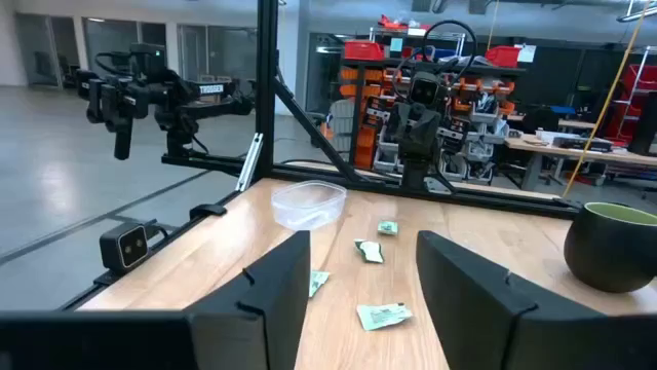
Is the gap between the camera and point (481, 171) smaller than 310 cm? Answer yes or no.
Yes
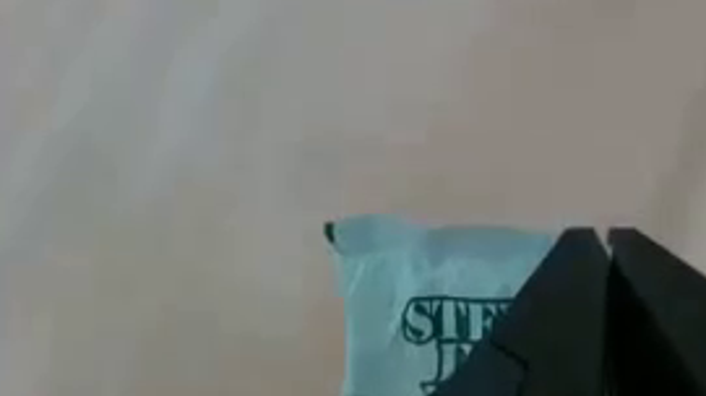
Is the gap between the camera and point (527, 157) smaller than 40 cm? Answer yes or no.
Yes
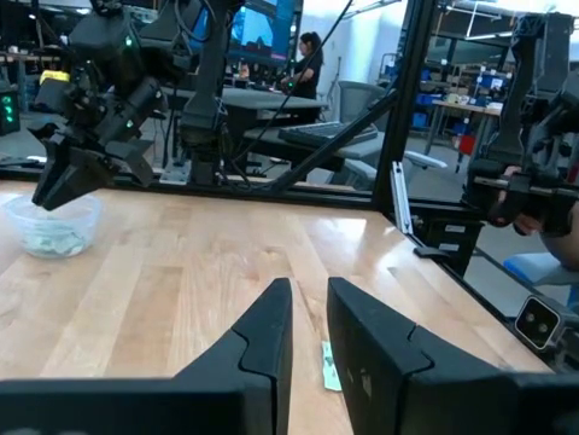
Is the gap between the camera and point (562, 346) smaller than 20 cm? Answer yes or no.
No
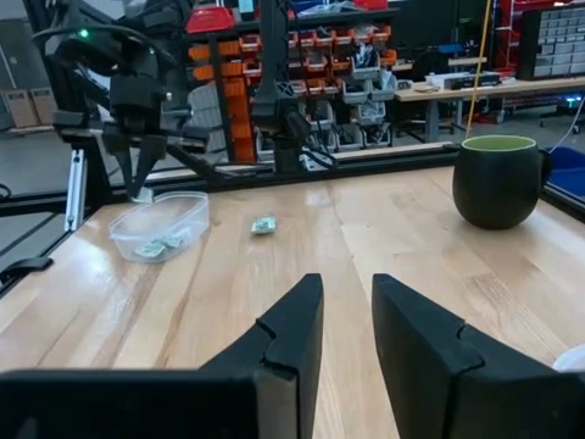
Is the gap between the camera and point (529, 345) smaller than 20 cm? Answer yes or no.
No
